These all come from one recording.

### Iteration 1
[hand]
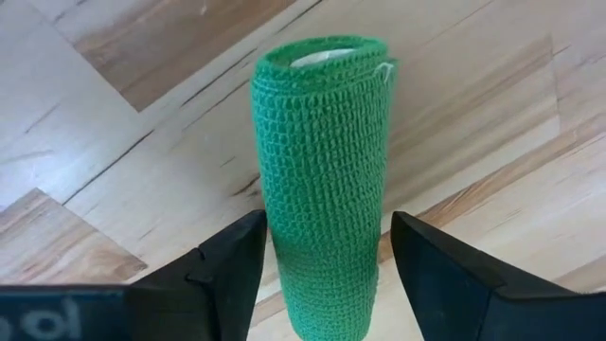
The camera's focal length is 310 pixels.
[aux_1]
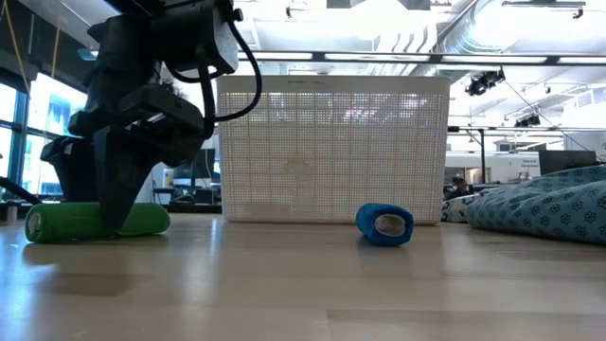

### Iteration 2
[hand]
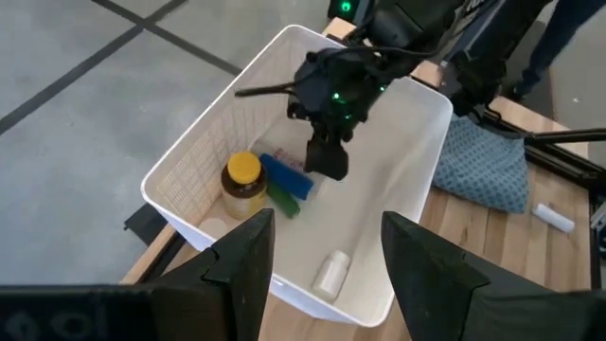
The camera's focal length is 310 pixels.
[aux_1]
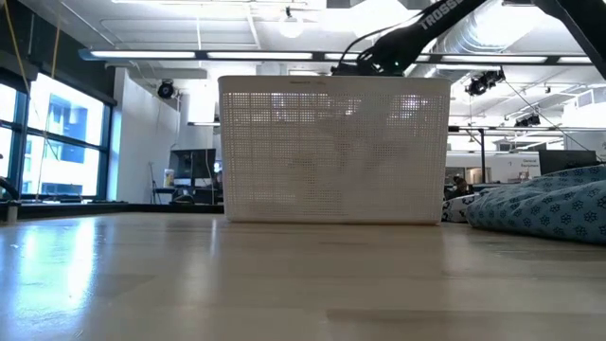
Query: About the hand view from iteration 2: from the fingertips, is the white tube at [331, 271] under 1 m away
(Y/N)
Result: Y
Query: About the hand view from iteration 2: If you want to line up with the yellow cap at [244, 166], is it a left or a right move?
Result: left
